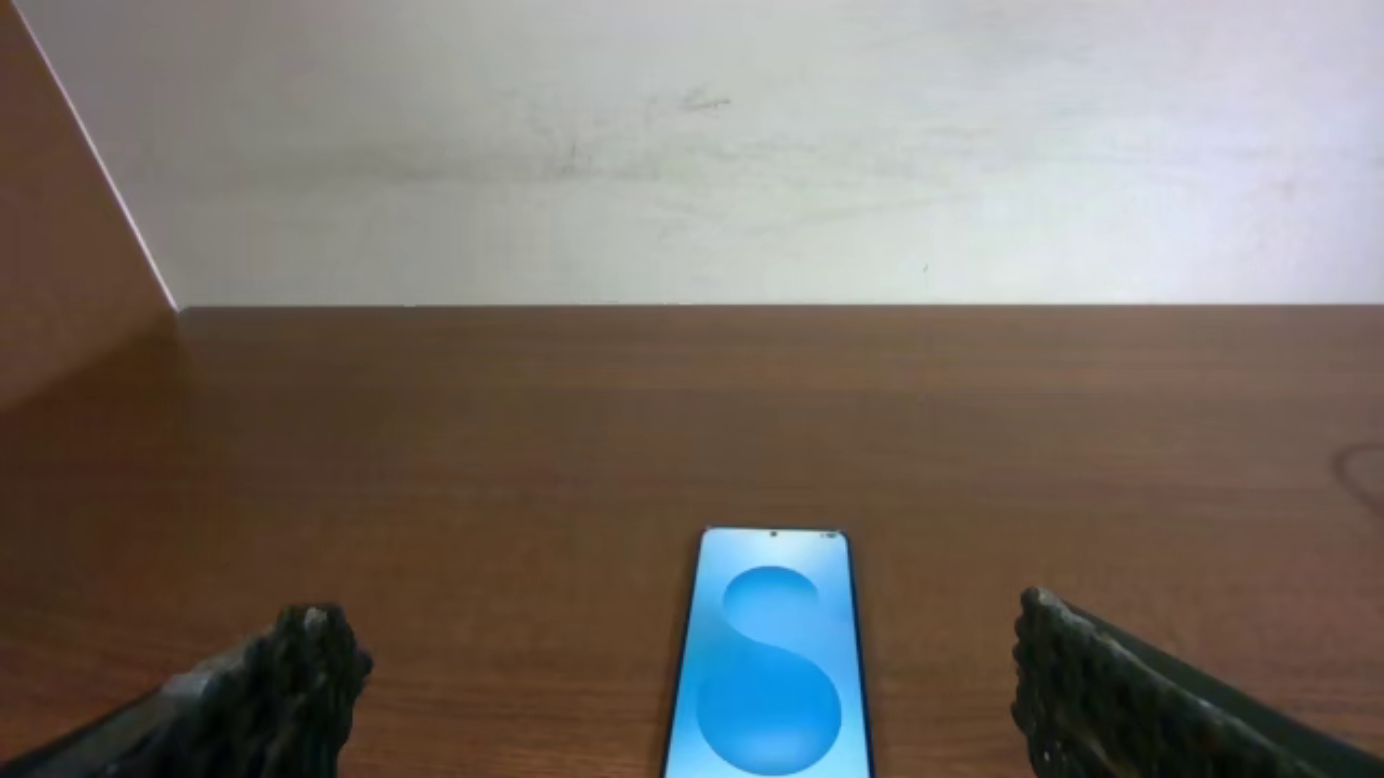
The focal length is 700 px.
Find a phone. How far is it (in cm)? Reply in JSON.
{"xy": [770, 714], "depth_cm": 26.8}
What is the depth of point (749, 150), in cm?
55.6
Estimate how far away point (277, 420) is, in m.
0.487
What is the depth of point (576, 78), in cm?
54.2
